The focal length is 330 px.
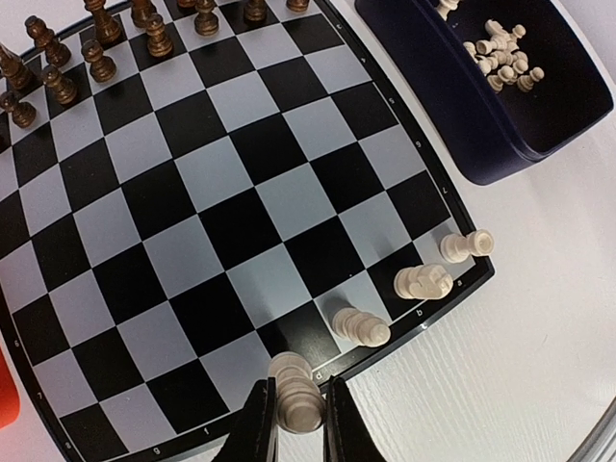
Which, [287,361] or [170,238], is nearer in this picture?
[287,361]

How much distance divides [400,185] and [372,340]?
9.3cm

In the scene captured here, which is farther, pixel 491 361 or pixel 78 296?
pixel 491 361

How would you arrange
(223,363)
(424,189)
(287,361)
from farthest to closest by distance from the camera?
(424,189) > (223,363) > (287,361)

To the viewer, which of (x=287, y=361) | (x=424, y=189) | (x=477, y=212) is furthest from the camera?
(x=477, y=212)

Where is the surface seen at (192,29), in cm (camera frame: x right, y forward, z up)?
(-6.8, 17.5, 12.5)

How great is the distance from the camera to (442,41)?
162mm

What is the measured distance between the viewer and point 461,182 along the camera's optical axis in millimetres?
202

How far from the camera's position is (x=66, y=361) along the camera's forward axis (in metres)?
0.132

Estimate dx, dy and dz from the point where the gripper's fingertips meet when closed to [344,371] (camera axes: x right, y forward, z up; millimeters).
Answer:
(23, 61, -21)

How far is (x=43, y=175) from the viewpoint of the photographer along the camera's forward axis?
0.479ft

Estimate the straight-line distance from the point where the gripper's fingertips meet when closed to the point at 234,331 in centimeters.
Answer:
6.4

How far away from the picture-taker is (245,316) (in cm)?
15.2

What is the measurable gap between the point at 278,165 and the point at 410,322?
0.109 m

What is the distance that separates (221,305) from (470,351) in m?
0.157

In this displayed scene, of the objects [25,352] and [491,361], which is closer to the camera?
[25,352]

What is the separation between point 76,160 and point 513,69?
32.5cm

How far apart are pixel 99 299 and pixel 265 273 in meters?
0.086

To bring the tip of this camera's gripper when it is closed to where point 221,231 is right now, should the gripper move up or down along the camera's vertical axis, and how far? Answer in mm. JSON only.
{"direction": "up", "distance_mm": 50}

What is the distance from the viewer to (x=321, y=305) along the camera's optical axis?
0.519 feet

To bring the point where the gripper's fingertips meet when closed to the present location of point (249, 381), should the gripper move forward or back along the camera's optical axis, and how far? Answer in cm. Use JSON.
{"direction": "forward", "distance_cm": 5.3}

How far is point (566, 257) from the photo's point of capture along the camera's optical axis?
209 mm

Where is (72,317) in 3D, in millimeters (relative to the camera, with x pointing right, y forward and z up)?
(-116, 137, -47)

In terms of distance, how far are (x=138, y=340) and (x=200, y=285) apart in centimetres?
4.3

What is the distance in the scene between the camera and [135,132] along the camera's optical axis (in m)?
0.158

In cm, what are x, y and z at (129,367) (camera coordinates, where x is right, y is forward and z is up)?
(-8.4, 13.8, -7.0)

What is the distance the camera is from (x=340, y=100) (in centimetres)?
18.1
